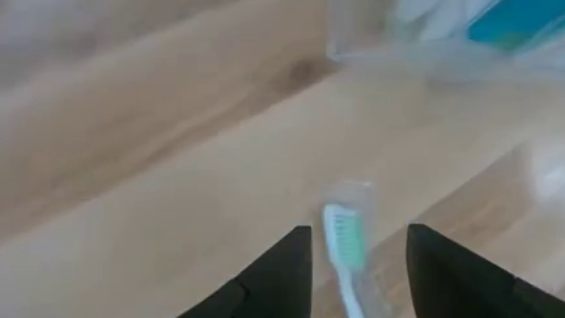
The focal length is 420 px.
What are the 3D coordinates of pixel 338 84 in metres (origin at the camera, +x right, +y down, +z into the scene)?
(0.025, -0.033, 0.189)

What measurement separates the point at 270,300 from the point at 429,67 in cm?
17.4

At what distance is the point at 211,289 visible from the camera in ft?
0.586

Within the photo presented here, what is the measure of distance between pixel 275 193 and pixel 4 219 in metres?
0.095

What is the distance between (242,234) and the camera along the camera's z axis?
0.181m

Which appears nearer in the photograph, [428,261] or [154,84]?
[428,261]

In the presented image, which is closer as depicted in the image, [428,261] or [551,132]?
[428,261]

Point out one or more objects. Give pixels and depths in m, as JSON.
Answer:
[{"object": "green toothbrush", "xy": [347, 240], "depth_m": 0.202}]

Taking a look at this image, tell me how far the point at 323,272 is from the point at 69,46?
13.8 centimetres

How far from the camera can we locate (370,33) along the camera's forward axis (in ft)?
0.629

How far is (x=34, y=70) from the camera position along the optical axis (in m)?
0.146

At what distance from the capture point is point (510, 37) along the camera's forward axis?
0.196m

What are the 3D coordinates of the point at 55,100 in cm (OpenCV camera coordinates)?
(-7.5, -2.0, 14.9)

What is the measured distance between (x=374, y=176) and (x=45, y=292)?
0.142 meters

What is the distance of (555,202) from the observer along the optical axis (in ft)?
0.858

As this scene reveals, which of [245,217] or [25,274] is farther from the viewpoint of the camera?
[245,217]

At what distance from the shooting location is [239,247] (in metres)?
0.181

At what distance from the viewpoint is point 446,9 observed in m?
0.206
